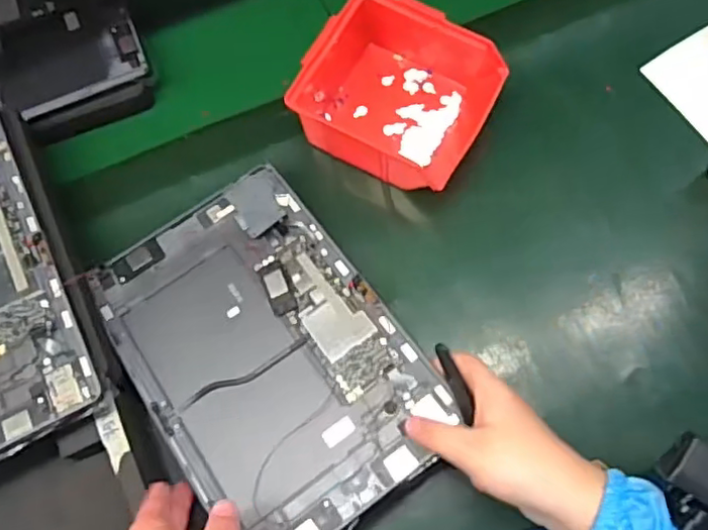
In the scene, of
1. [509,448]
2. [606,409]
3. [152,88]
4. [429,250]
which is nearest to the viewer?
[509,448]

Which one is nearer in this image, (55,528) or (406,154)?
(55,528)

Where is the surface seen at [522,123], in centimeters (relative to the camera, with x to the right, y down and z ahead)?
(14.2, -11.8, 51.2)

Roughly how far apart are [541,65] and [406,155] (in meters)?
0.142

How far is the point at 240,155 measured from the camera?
0.555 metres

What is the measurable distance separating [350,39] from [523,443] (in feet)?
1.187

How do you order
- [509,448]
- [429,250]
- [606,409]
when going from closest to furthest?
[509,448] → [606,409] → [429,250]

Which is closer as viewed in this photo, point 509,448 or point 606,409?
point 509,448

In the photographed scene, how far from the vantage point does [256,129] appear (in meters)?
0.556

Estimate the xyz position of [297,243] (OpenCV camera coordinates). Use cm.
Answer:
(-4.0, -1.6, 46.6)

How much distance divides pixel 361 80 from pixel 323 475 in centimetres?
32.3

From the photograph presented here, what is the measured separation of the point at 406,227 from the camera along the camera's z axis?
50.7cm

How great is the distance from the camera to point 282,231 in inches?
18.54

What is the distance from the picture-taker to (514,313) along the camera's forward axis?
0.467m

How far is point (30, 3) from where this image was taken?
593 millimetres

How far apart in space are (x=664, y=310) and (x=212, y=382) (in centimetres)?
33.4

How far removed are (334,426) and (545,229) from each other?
0.228m

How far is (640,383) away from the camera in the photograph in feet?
1.436

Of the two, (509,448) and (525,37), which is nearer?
(509,448)

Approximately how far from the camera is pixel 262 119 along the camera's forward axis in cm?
55.7

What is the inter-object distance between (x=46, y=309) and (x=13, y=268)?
41mm

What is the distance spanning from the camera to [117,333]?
458 millimetres

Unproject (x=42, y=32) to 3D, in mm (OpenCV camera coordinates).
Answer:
(-272, -205, 582)
